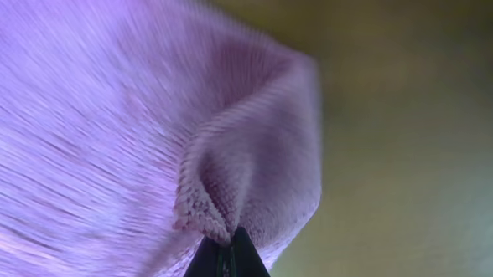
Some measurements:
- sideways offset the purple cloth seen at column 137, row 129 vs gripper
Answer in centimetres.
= left by 4.9
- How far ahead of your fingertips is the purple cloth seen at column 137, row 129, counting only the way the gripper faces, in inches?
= 3.0
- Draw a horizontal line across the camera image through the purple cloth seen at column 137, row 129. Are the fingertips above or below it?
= below
